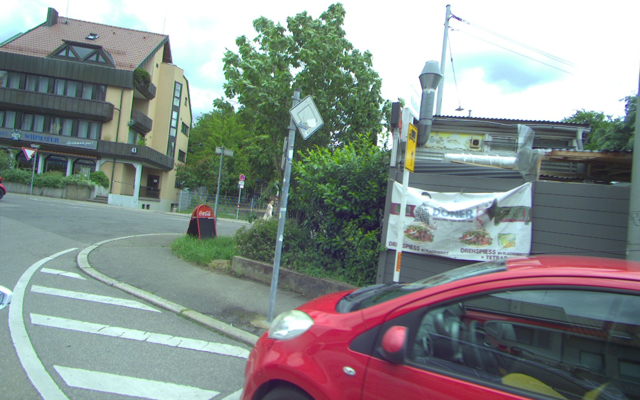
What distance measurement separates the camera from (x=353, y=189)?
5621 millimetres

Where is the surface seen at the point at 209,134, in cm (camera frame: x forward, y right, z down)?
(4172, -1420, -912)

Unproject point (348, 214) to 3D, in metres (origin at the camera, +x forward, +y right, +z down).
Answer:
(5.90, 0.49, 0.10)

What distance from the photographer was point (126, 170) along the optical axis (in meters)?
26.4

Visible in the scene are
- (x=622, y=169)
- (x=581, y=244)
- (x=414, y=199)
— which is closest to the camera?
(x=581, y=244)

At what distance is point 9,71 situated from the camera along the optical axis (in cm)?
2479

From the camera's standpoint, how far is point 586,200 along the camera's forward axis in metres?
3.87

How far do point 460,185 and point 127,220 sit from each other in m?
13.1

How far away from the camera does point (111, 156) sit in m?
25.2

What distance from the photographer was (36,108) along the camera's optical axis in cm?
2445

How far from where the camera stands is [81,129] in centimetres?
2574

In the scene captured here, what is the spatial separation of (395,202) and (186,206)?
2292 cm

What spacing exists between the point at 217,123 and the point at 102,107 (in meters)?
13.6

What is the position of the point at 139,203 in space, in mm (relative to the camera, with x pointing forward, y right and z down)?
(26296, -14580, -406)

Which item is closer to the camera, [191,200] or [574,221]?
[574,221]

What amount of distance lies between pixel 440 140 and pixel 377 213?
221 centimetres

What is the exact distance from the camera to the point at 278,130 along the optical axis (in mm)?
8310

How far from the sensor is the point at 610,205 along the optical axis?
12.4 ft

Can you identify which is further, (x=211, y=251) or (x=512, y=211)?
(x=211, y=251)

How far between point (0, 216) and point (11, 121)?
21.3 m

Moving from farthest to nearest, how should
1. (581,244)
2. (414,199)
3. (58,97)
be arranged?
(58,97)
(414,199)
(581,244)

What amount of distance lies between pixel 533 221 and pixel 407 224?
155 centimetres

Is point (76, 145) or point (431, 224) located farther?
point (76, 145)
